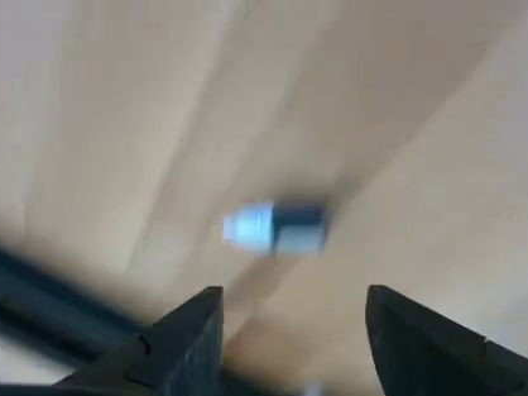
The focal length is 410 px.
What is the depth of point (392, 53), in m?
0.142
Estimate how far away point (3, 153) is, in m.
0.206
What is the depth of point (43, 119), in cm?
18.8
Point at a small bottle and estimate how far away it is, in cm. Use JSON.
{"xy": [282, 228], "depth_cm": 18.0}
